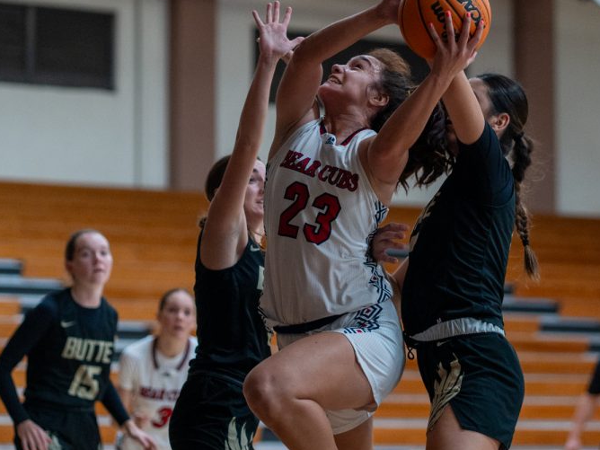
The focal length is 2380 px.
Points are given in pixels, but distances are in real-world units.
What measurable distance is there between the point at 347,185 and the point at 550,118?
22.5m

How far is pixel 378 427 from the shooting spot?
64.1 ft

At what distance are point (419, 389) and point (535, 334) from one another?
295 cm

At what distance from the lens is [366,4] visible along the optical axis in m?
28.5

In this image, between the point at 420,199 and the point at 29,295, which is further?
the point at 420,199

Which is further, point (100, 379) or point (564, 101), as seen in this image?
point (564, 101)

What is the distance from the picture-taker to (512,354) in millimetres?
7098

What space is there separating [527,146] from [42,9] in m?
18.8

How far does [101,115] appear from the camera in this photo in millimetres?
26338

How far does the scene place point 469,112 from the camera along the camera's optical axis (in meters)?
6.73

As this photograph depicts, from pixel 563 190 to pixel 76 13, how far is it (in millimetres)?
7137

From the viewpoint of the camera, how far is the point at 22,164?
84.6 ft

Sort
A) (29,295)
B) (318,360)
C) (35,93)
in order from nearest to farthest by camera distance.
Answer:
(318,360)
(29,295)
(35,93)

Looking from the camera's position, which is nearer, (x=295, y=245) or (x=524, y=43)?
(x=295, y=245)

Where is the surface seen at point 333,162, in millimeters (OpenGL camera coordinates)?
(102, 190, -7214)

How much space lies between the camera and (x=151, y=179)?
1050 inches

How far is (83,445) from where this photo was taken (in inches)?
420

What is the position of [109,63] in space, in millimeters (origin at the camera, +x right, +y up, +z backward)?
(-2122, 1798, -26580)

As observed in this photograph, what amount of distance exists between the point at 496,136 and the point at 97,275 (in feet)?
13.6

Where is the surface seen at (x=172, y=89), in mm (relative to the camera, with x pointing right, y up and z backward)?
(-1423, 1519, -26743)

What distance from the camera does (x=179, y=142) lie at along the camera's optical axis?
26.5m

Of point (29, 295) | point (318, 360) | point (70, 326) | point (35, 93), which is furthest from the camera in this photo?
point (35, 93)

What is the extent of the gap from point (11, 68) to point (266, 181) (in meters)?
18.5
